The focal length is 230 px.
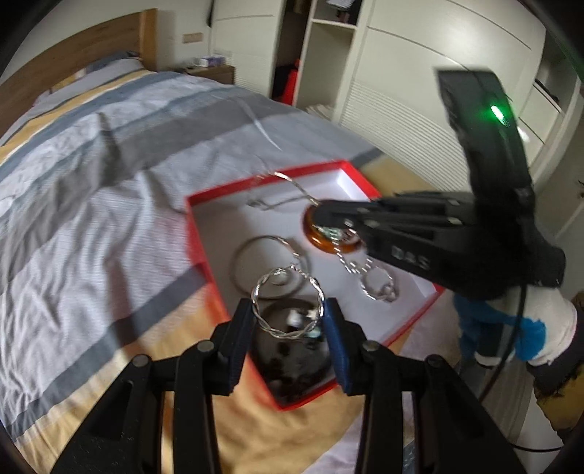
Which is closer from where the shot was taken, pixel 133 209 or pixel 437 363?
pixel 437 363

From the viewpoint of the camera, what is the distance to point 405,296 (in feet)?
0.72

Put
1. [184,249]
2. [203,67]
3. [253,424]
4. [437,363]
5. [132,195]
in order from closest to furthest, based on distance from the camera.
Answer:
[437,363], [253,424], [184,249], [132,195], [203,67]

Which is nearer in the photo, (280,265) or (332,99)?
(280,265)

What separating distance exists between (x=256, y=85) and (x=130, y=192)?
141.8cm

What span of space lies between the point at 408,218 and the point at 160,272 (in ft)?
0.68

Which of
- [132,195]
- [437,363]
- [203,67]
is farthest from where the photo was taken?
[203,67]

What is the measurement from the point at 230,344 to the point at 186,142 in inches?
13.41

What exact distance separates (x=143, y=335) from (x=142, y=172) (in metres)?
0.22

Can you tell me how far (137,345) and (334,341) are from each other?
164 mm

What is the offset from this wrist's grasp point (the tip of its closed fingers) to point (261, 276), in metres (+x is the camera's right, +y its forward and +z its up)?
(-0.025, 0.077, 0.006)

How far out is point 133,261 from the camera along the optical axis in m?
0.19

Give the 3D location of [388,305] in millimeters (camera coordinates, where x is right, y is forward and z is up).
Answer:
(104, 212, -62)

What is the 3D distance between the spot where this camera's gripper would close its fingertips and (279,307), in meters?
0.06

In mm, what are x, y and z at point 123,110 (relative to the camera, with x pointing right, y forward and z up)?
(-460, 409, 375)

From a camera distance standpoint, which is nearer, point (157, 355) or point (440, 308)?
point (157, 355)

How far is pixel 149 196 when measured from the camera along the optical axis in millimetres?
228

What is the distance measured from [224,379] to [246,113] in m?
0.45

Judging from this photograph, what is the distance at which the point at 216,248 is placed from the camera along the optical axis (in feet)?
0.71

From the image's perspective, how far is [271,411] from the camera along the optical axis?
0.470ft

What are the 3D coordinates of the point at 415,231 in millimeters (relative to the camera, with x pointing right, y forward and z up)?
(65, 102, 7)

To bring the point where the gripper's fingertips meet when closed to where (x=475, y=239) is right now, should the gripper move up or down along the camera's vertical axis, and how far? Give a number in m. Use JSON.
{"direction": "up", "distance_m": 0.038}

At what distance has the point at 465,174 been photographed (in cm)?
72.0

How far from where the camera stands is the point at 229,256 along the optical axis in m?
0.21

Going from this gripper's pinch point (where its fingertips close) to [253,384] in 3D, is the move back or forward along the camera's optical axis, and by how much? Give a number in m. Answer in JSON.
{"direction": "forward", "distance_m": 0.024}

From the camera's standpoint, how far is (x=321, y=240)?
0.23 m

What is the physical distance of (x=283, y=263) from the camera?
0.722 ft
